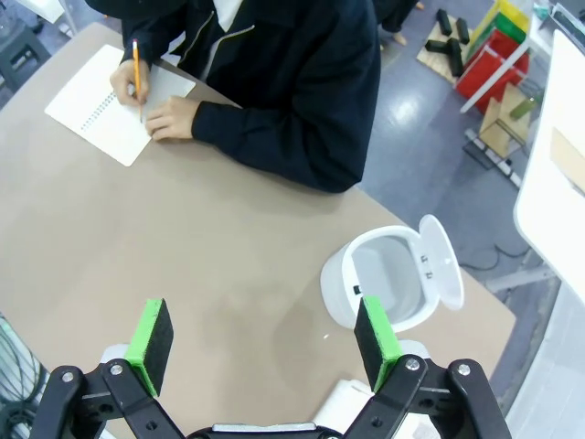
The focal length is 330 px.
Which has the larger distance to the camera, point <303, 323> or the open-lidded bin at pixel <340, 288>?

point <303, 323>

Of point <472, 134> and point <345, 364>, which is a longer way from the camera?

point <472, 134>

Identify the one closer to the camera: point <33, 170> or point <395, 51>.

point <33, 170>

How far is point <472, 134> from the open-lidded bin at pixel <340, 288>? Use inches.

roughly 69.6 inches

